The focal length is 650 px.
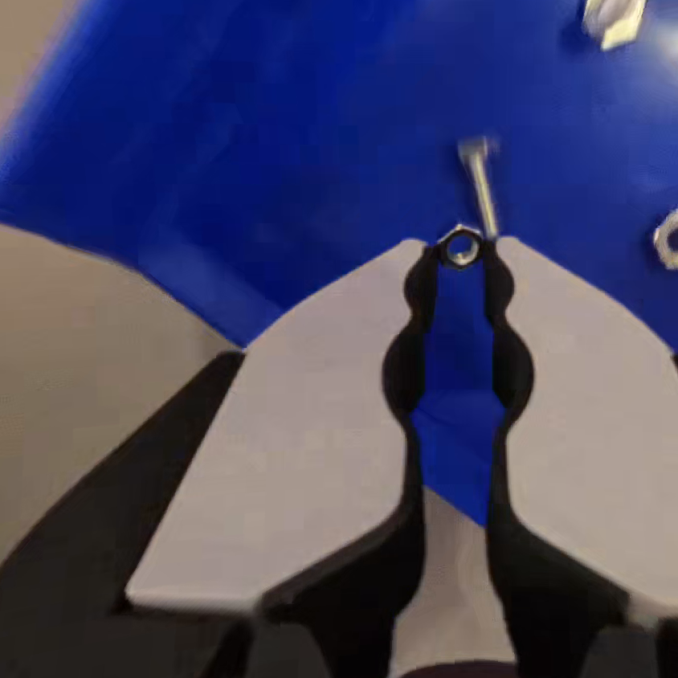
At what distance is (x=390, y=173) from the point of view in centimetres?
20.3

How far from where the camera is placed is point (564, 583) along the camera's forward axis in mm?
66

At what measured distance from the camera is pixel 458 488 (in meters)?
0.169

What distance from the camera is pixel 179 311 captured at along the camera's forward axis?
0.233 metres

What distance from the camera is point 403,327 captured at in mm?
99

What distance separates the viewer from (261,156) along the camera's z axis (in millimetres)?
187

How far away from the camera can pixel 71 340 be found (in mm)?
245
